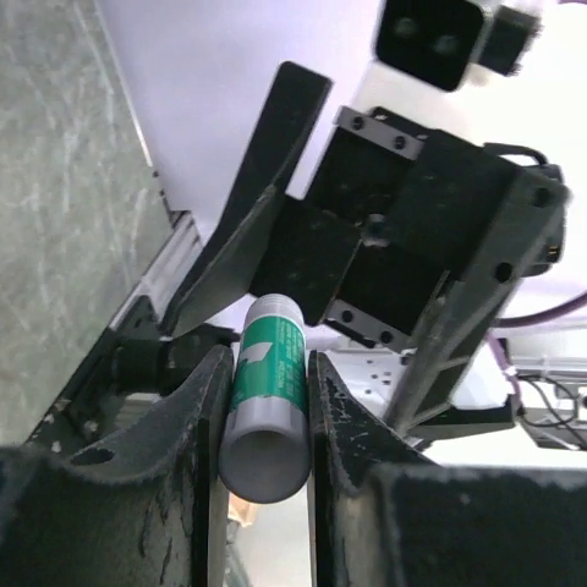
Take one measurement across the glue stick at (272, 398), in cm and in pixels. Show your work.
Real span ≈ 1.5 cm
Endpoints: (231, 398), (306, 398)
Span in the image = 306 − 231 = 75 px
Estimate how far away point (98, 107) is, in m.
0.605
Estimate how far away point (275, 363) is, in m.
0.127
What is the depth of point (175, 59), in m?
0.679
